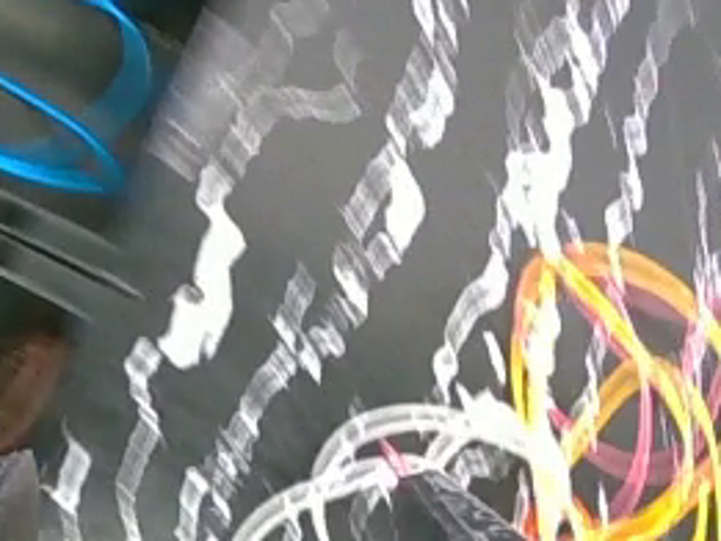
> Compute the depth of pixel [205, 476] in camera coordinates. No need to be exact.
I'd estimate 0.33 meters.
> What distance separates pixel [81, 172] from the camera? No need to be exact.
Maybe 0.33 meters.
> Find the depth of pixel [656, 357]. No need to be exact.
Pixel [656, 357] sits about 0.43 meters away.
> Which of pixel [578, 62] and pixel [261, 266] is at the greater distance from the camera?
Pixel [578, 62] is further away.
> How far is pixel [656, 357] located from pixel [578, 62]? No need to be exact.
It comes to 0.12 meters.
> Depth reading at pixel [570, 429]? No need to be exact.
Close to 0.40 meters.
